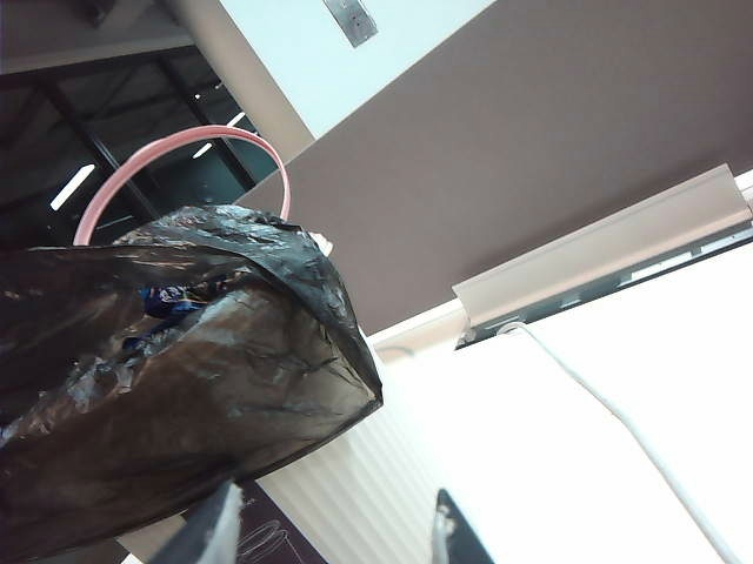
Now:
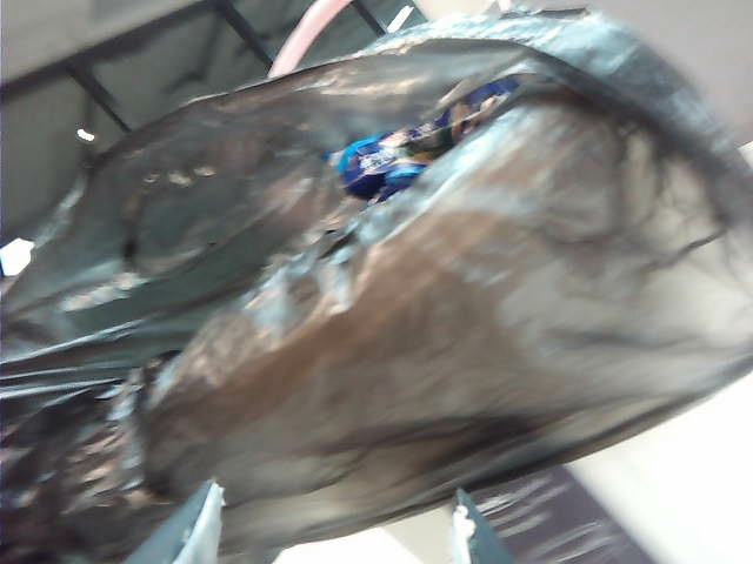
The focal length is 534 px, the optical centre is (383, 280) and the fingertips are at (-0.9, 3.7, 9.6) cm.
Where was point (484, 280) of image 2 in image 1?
[208, 376]
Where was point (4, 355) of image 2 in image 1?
out of view
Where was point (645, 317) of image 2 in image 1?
[297, 397]
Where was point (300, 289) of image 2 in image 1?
[104, 380]
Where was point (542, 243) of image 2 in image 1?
[243, 358]
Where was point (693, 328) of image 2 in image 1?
[322, 402]
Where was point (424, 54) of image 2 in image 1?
[196, 251]
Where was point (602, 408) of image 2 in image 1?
[274, 446]
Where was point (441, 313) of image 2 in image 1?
[182, 393]
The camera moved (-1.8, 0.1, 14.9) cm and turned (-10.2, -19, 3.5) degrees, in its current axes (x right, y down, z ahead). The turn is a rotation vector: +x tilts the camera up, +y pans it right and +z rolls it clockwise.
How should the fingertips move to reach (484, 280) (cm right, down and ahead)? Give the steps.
Same point in image 1: (208, 376)
Lens distortion: small
With the camera's turn undone = (208, 376) rotated by (10.2, 19, -3.5) degrees = (395, 281)
Shift in x = 395 - 484 = -89 px
Pixels from centre = 395 - 383 = 12 px
Depth = (focal length · move right - pixels from centre · move ahead) / shift = (534 · (-1.8) - 12 · 14.9) / (-89) = (-961.2 - 178.8) / (-89) = -1140 / (-89) = 12.8 cm
Right of the camera = (x - centre x) · depth / focal length = (484 - 383) · 12.8 / 534 = 2.4 cm
Down from the camera = (y - centre y) · depth / focal length = (280 - 280) · 12.8 / 534 = 0.0 cm
From the fingertips = (right, down, depth) - fingertips = (2.4, 0.0, 12.8) - (-0.9, 3.7, 9.6) = (3.3, -3.7, 3.2) cm
Between the fingers? no
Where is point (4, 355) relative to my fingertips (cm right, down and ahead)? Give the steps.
Same point in image 1: out of view, so can't triangulate
Depth ≈ 22.7 cm
Right of the camera = (x - centre x) · depth / focal length = (4 - 383) · 22.7 / 534 = -16.1 cm
Down from the camera = (y - centre y) · depth / focal length = (355 - 280) · 22.7 / 534 = 3.2 cm
From the fingertips = (right, down, depth) - fingertips = (-16.1, 3.2, 22.7) - (-0.9, 3.7, 9.6) = (-15.2, -0.5, 13.1) cm
Between the fingers? no
